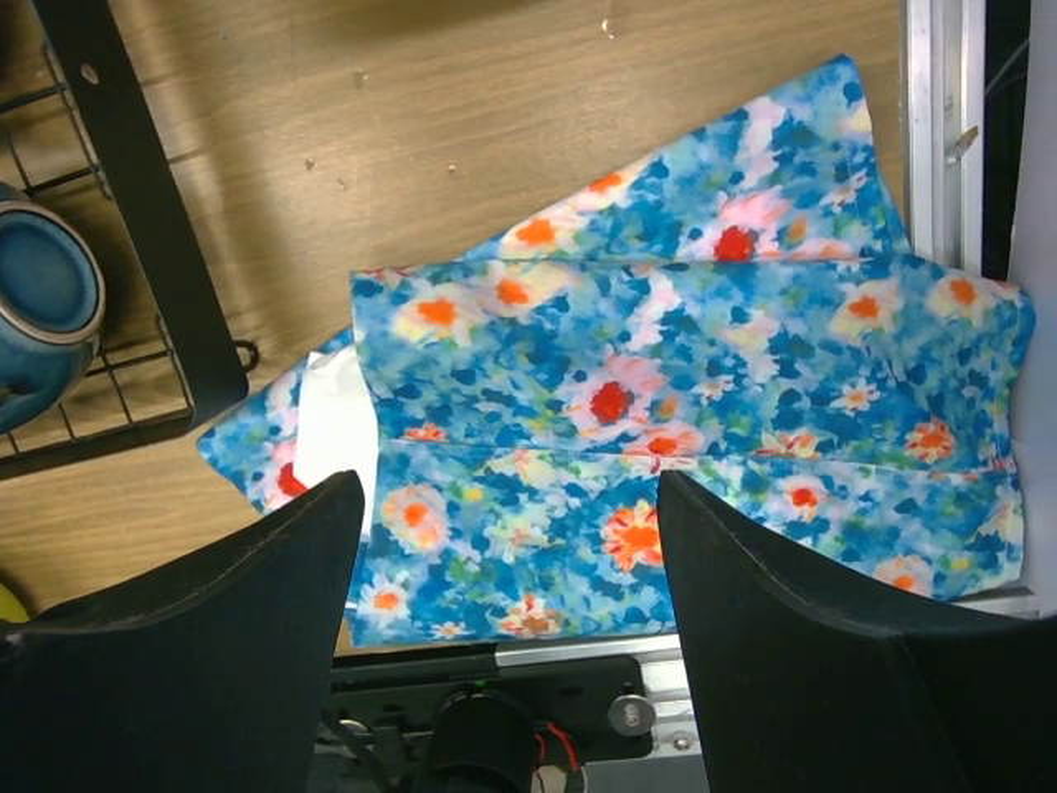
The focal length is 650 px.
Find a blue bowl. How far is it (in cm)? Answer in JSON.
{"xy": [53, 293], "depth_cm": 27.1}
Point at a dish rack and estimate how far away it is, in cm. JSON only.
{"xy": [192, 372], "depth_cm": 28.5}
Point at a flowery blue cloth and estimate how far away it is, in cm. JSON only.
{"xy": [720, 314], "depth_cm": 30.6}
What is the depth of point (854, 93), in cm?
26.9
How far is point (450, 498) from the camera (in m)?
0.35
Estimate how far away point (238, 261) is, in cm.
33.5
